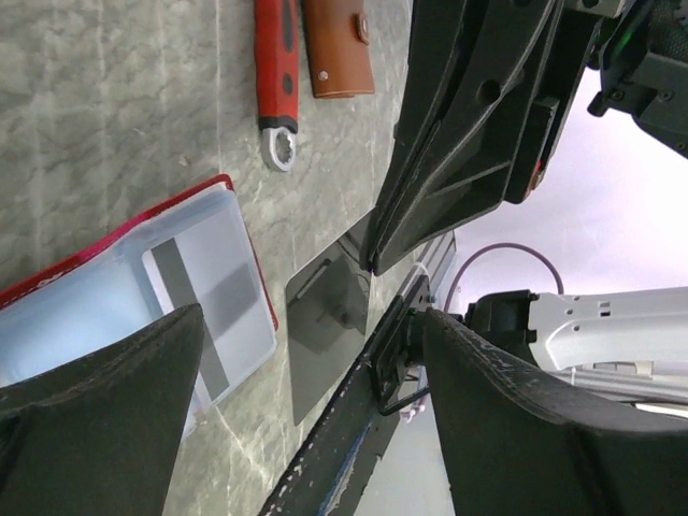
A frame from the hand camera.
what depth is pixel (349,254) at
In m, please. 0.42
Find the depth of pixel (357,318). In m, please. 0.44
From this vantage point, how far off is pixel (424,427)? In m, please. 0.63
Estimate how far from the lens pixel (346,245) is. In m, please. 0.41
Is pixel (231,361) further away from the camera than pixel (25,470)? yes
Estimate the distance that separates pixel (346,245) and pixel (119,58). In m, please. 0.25
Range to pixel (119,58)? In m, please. 0.20
